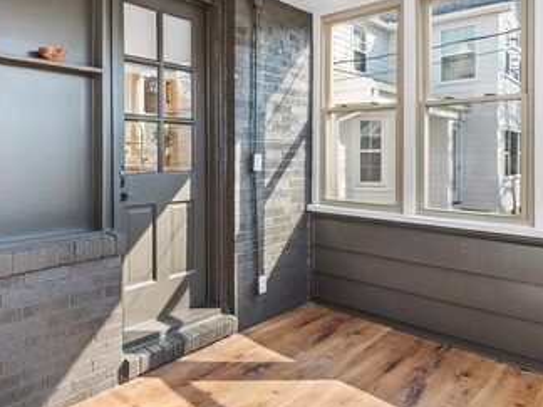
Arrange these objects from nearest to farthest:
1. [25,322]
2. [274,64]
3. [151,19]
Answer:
[25,322] → [151,19] → [274,64]

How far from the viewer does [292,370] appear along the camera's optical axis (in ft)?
9.50

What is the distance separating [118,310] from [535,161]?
261 centimetres

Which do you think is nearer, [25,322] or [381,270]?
[25,322]

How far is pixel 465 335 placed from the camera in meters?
3.32

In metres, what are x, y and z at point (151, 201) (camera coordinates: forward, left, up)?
(2.92, 0.79, 0.02)

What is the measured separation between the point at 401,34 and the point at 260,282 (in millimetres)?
2137

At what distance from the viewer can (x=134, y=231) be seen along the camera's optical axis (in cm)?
286

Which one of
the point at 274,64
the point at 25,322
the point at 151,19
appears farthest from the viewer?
the point at 274,64

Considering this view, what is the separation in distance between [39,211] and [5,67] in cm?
73

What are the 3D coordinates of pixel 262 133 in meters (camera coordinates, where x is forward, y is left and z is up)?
(3.48, 0.08, 0.55)

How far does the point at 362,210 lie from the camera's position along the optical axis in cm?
375

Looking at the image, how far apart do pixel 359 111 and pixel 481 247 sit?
135cm

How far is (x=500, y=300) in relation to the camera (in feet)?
10.3

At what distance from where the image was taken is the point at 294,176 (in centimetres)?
385

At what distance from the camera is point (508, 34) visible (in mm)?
3029

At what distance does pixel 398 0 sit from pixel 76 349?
3.18 meters

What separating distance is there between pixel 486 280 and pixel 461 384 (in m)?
0.70

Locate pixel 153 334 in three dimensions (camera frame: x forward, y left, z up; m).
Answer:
(2.96, 0.77, -0.82)

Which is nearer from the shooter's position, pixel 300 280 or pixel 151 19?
pixel 151 19

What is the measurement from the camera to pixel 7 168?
209 cm

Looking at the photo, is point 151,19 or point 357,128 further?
point 357,128

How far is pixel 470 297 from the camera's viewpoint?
3.26 m
